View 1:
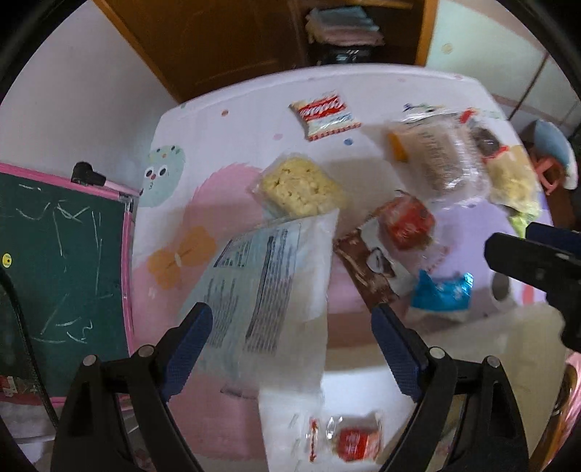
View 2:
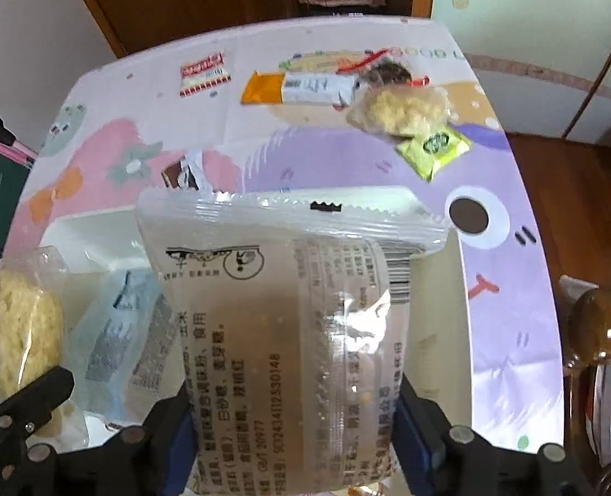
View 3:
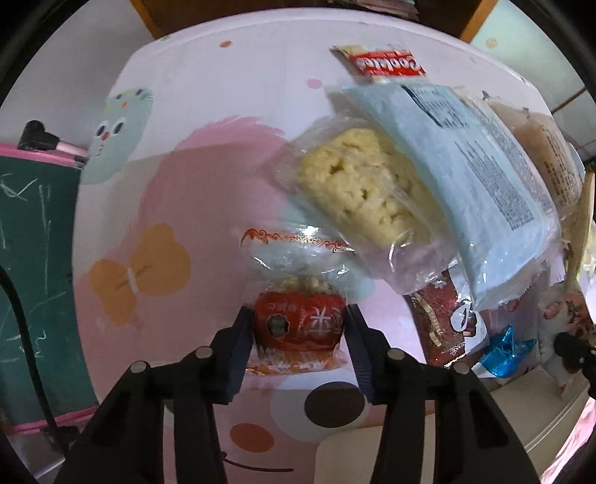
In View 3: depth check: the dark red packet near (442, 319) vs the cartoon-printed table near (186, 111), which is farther cartoon-printed table
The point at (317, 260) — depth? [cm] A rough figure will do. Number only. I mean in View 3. 13
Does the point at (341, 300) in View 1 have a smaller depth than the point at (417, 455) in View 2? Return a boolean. false
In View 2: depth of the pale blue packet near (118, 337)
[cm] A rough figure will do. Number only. 22
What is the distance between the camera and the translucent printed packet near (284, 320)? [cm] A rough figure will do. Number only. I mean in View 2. 9
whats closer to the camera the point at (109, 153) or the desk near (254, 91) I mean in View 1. desk near (254, 91)
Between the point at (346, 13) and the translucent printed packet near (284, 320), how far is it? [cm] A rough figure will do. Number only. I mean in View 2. 118
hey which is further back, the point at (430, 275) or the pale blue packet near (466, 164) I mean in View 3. point at (430, 275)
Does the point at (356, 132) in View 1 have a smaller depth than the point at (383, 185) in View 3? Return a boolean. false
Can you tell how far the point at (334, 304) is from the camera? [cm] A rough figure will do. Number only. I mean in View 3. 11
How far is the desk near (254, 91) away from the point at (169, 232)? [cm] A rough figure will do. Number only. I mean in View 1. 26
